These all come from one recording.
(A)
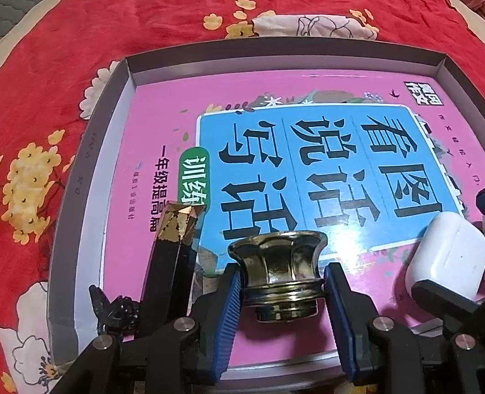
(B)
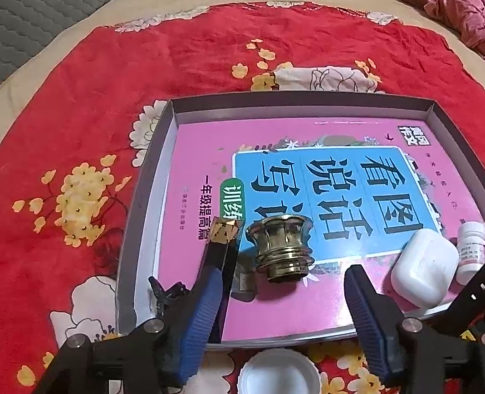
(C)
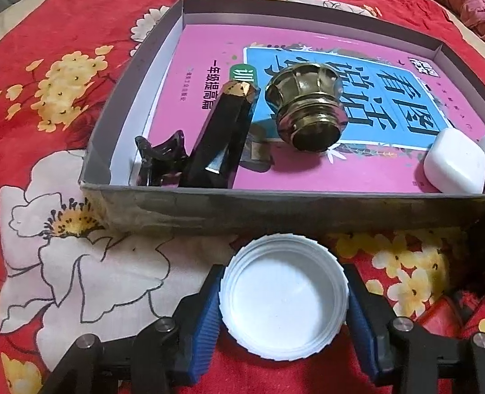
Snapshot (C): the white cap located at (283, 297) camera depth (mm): 101
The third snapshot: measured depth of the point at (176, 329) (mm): 74
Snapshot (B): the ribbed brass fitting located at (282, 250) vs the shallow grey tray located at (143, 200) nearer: ribbed brass fitting
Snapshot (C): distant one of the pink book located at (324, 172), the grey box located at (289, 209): pink book
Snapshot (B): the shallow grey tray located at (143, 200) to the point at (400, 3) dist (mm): 1031
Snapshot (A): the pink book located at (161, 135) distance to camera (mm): 186
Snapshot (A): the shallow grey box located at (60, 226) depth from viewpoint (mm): 126
